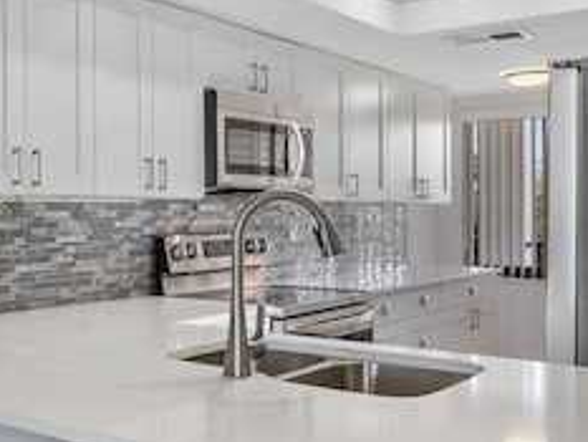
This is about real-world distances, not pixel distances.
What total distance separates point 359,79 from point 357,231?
3.32 ft

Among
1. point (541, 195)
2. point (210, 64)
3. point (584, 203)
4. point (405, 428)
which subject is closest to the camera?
point (405, 428)

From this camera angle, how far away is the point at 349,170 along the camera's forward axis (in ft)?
15.4

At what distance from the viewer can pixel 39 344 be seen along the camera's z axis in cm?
224

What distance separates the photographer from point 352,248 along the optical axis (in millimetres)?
5250

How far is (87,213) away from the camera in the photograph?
325cm

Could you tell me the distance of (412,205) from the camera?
606 cm

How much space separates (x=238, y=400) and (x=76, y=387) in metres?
0.35

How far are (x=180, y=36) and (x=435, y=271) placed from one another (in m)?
2.28

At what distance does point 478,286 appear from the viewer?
4975mm

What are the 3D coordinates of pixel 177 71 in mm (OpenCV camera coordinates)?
(-485, -611, 3398)

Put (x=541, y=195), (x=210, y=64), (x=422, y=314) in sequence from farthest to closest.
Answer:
(x=541, y=195)
(x=422, y=314)
(x=210, y=64)

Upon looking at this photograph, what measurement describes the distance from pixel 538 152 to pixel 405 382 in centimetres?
428

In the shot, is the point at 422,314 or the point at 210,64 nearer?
the point at 210,64

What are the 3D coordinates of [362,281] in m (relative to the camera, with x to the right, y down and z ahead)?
(0.32, 0.30, 4.14)

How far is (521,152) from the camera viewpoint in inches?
244

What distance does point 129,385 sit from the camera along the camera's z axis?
1.74m

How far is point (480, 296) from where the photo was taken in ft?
16.5

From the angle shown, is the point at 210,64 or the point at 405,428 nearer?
the point at 405,428

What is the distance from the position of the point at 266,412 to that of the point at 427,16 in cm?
282

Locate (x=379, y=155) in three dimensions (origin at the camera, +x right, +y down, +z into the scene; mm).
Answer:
(492, -389, 5022)

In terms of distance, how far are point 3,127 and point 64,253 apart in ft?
2.26
